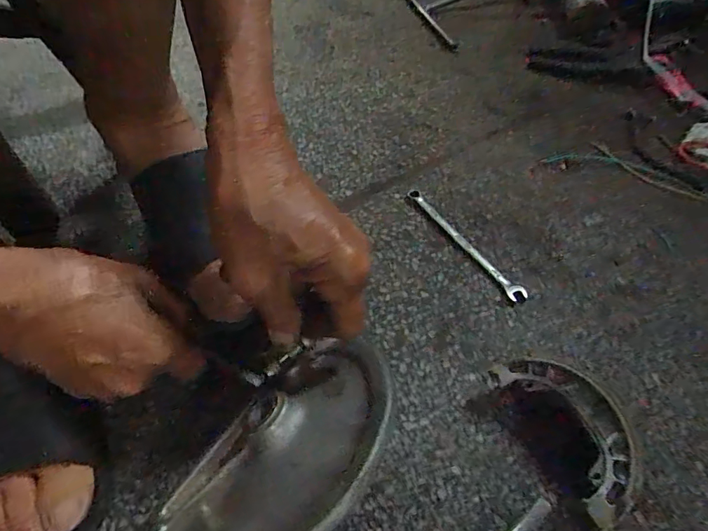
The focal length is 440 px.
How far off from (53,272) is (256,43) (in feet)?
0.493

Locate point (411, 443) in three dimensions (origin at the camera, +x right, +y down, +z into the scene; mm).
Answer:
(38, 119, 298)

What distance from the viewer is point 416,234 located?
0.395m

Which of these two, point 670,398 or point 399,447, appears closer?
point 399,447

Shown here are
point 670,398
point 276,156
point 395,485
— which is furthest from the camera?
point 670,398

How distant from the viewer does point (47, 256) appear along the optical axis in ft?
0.726

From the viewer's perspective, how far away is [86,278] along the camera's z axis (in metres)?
0.228

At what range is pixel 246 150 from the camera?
20.5cm

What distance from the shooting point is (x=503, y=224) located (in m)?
0.422

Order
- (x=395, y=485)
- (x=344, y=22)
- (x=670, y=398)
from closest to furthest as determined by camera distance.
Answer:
(x=395, y=485)
(x=670, y=398)
(x=344, y=22)

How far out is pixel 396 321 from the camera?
34.9cm

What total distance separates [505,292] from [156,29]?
0.341 metres

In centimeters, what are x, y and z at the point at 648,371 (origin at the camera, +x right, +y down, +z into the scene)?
(22.8, 8.2, 34.4)

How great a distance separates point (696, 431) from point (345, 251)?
12.05 inches

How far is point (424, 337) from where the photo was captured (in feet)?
1.123

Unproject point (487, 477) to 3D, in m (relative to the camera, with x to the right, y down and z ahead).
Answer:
(0.087, 0.139, 0.290)

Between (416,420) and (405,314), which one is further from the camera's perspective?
(405,314)

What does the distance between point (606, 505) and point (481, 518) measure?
7.2 cm

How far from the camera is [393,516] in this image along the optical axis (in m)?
0.274

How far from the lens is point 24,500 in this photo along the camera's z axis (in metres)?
0.241

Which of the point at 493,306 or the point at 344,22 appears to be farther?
the point at 344,22

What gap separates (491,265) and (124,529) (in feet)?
1.052

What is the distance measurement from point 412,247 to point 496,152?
0.164 metres
